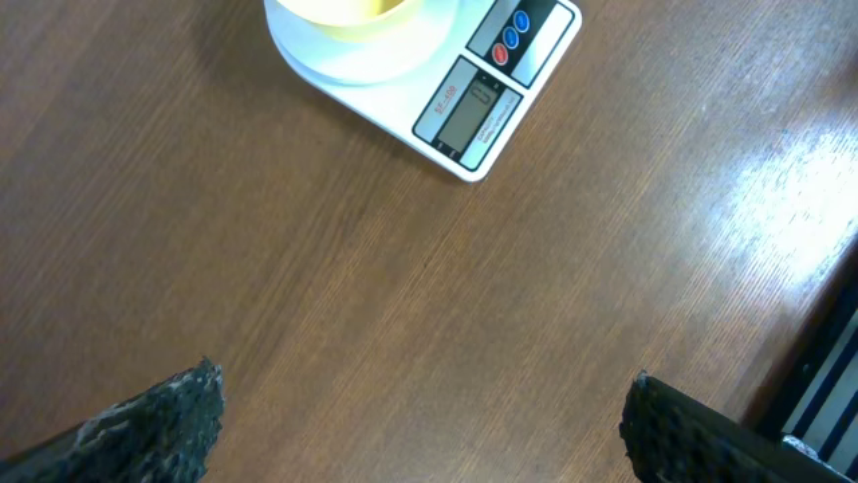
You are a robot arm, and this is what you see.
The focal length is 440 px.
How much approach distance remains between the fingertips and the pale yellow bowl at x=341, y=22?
24.8 centimetres
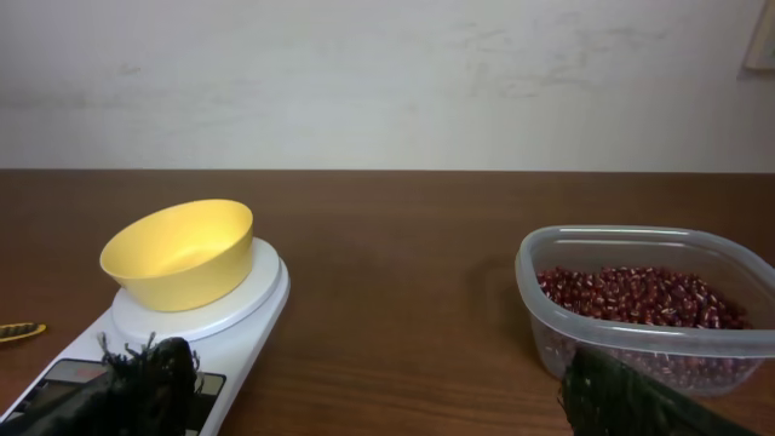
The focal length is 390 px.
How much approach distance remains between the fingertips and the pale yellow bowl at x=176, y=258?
24.7 centimetres
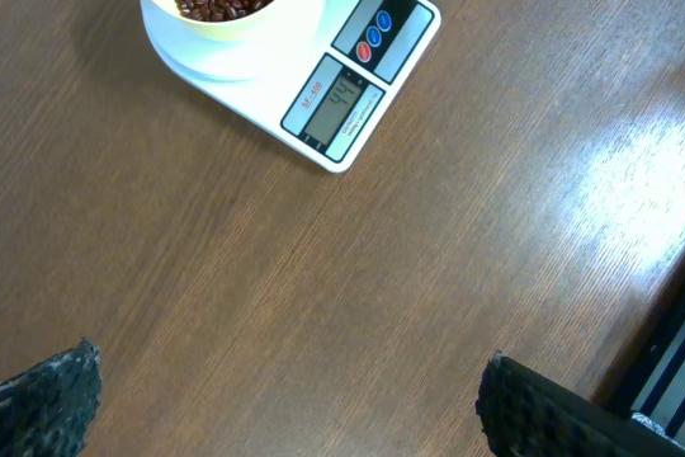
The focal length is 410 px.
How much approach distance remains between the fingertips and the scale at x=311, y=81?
26.1 centimetres
